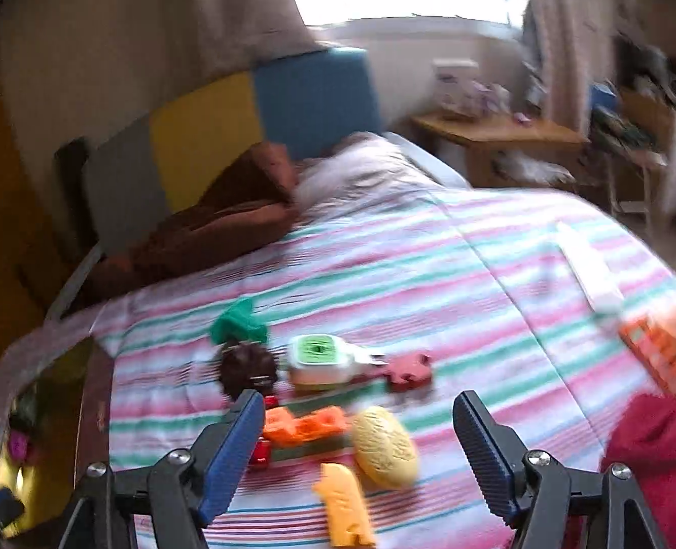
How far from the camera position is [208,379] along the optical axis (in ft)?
1.05

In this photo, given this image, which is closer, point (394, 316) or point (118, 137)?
point (394, 316)

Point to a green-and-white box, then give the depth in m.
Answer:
(320, 361), 0.261 m

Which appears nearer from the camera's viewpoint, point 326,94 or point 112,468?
point 112,468

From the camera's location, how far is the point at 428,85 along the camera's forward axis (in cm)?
112.9

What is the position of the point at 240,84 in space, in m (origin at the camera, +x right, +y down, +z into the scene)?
(-0.322, -0.624, 0.842)

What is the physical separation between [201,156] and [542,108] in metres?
1.41

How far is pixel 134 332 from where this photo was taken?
16.48 inches

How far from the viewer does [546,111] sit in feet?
3.40

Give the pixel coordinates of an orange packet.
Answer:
[670, 356]

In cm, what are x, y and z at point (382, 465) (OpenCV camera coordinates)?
(3.0, 13.4, 18.9)

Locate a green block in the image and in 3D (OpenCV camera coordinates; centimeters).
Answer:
(239, 326), at (-11.3, 5.7, 33.8)

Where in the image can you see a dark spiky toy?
(249, 369)

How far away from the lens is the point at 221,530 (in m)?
0.18

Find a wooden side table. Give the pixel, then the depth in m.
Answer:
[502,133], 0.804 m

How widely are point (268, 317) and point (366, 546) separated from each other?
0.28 m

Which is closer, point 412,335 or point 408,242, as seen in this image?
point 412,335

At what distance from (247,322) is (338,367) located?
5.12 inches

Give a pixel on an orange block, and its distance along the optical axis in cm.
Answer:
(305, 425), 23.4 cm

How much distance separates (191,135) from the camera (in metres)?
0.88

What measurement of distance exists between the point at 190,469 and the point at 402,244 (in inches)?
16.42

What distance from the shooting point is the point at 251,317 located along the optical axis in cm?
34.3

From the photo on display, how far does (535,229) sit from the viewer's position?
41.7 cm
